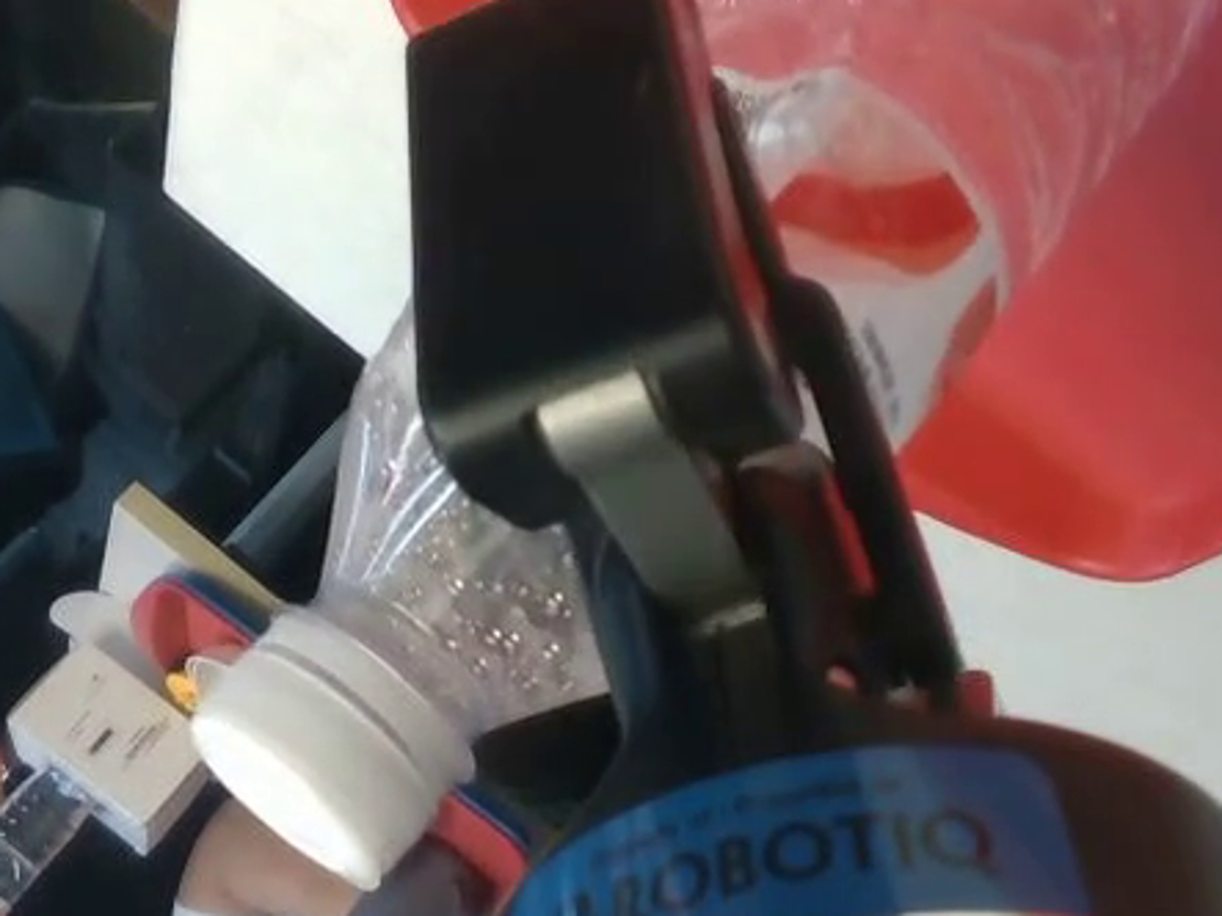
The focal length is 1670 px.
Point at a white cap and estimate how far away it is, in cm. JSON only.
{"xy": [310, 729], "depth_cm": 20.2}
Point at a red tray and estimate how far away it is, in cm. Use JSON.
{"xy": [1201, 376], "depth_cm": 38.6}
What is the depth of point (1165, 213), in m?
0.357
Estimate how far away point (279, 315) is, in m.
1.445
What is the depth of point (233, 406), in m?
1.589
